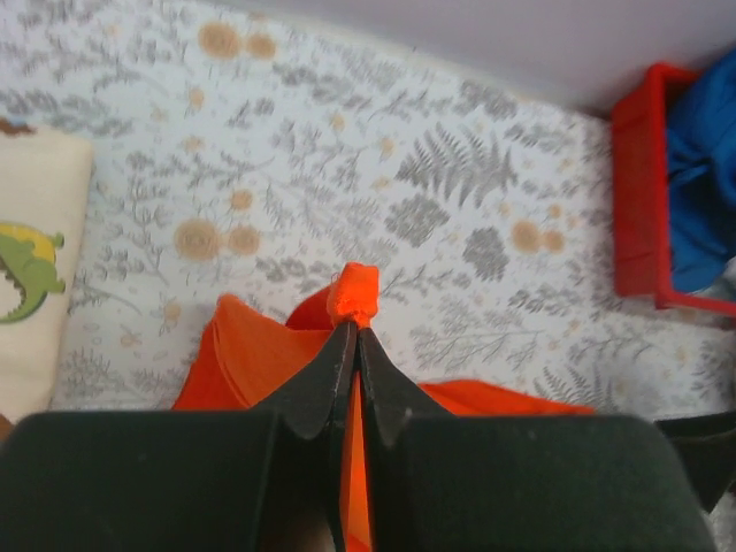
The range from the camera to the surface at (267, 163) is 43.5 cm.
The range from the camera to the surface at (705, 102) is 49.0 cm.
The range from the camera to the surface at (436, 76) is 51.6 cm.
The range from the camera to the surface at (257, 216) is 42.4 cm.
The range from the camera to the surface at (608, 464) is 3.1 cm.
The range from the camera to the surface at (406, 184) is 48.1 cm.
